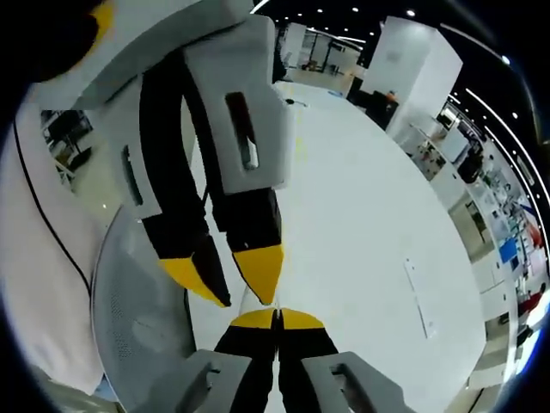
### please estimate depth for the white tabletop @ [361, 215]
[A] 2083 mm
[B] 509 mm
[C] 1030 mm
B

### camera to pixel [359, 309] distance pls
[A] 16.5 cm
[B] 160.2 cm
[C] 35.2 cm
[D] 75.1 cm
C

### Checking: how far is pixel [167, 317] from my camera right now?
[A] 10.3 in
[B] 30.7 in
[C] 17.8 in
A

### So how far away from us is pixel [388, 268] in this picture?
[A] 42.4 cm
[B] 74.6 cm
A

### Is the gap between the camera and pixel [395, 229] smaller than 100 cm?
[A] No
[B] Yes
B

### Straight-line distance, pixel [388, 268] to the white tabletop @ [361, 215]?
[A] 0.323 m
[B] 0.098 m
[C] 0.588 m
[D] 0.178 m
D

